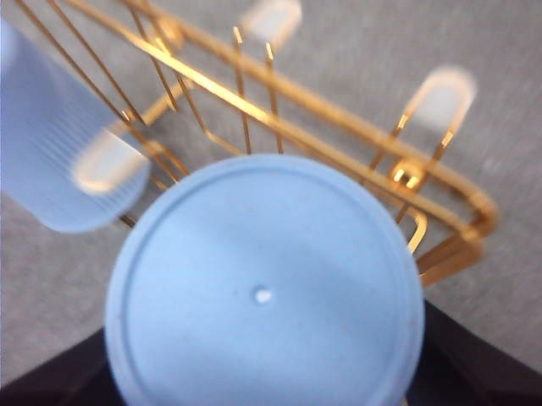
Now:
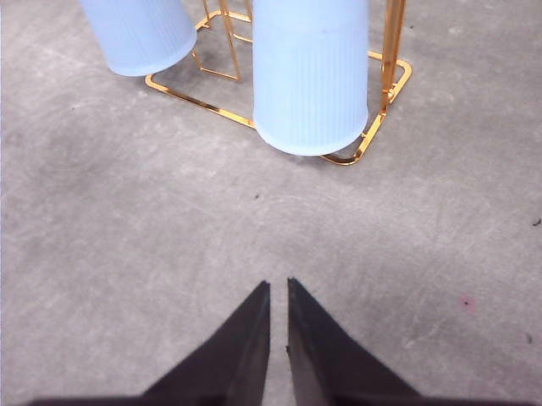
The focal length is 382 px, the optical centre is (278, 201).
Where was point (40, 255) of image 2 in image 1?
out of view
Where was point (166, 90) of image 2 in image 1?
hidden
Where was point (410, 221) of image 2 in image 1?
out of view
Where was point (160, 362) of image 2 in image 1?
out of view
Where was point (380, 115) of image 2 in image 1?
hidden
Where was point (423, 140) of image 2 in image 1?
hidden
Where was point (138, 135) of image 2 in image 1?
[72, 280]
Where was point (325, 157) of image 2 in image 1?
hidden
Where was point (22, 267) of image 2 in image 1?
out of view
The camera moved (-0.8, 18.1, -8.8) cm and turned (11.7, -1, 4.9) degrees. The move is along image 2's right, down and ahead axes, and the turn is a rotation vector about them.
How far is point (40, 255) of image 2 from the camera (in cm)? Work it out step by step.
Same point in image 1: out of view, so can't triangulate
Depth ~ 29.0 cm
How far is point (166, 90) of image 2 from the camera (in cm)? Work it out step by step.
Same point in image 1: hidden, so can't triangulate
Depth ~ 37.1 cm
